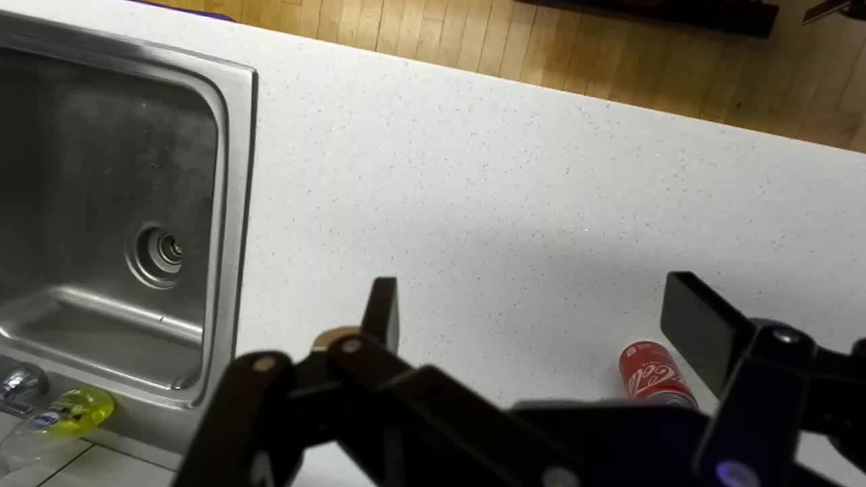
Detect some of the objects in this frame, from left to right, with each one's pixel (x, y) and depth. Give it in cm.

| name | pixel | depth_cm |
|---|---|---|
| chrome faucet | [26, 381] | 71.5 |
| yellow dish soap bottle | [76, 412] | 67.0 |
| stainless steel sink | [126, 165] | 76.1 |
| red soda can | [648, 370] | 49.4 |

